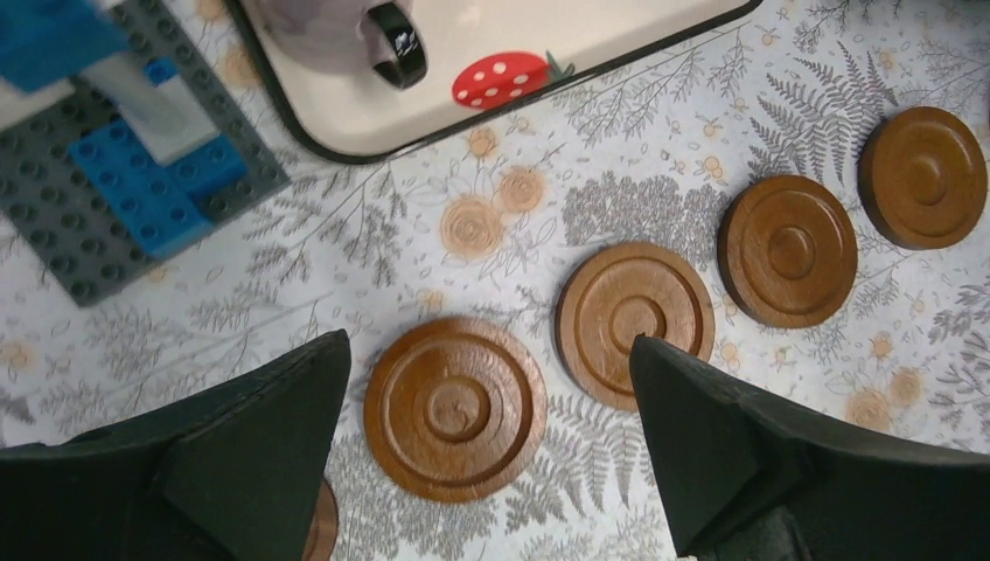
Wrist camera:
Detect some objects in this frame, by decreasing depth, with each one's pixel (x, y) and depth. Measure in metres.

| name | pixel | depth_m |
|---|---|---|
| round brown wooden coaster | [924, 182] | 0.384 |
| round brown wooden coaster | [787, 248] | 0.357 |
| round brown wooden coaster | [625, 291] | 0.326 |
| round brown wooden coaster | [455, 408] | 0.302 |
| white tray | [356, 118] | 0.299 |
| white mug | [328, 36] | 0.259 |
| blue lego brick | [217, 165] | 0.257 |
| gray lego baseplate | [51, 202] | 0.256 |
| blue lego brick | [159, 71] | 0.253 |
| blue lego brick | [159, 216] | 0.251 |

